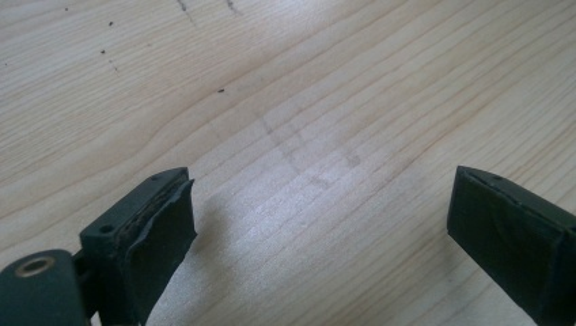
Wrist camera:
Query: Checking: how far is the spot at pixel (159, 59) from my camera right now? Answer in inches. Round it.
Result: 5
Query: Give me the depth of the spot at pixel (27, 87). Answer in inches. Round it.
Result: 5
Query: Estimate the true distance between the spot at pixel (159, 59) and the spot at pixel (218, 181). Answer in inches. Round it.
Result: 3
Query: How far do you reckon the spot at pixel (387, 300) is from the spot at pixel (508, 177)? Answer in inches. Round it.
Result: 3
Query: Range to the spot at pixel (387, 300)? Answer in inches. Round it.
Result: 4
